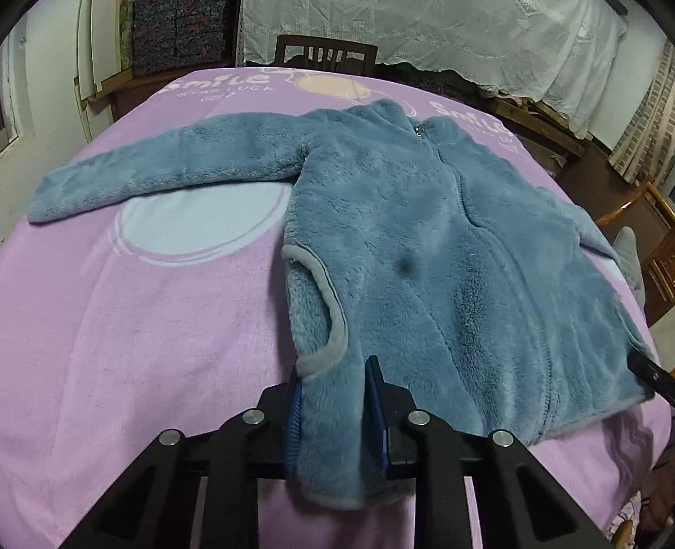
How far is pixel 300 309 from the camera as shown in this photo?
0.115 metres

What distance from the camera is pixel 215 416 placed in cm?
10.8

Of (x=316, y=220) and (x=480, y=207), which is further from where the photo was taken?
(x=480, y=207)

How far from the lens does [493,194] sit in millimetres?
255

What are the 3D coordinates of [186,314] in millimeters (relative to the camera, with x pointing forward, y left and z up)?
(139, 85, -21)

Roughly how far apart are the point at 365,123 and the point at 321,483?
35.5 cm

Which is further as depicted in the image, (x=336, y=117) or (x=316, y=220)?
(x=336, y=117)

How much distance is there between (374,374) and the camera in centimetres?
10.1

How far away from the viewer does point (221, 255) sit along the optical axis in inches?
6.67

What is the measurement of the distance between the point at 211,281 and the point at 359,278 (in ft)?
0.289

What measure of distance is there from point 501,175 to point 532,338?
10.83 inches

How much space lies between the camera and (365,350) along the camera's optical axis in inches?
5.04

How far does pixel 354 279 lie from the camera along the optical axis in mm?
135

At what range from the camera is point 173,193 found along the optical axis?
202 mm

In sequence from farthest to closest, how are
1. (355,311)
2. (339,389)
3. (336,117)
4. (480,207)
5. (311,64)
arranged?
(311,64)
(336,117)
(480,207)
(355,311)
(339,389)

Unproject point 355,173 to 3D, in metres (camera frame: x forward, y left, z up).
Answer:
(0.189, -0.013, 0.072)

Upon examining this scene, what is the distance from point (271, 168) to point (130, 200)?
0.131m

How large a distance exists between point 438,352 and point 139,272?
0.187 metres

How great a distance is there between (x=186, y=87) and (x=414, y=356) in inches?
24.86

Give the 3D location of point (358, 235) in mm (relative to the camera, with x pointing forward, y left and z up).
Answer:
(156, -12, 22)

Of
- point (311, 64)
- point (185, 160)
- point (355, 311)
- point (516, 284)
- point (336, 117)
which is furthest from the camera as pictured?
point (311, 64)

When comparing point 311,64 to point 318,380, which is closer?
point 318,380

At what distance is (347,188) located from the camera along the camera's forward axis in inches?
6.91
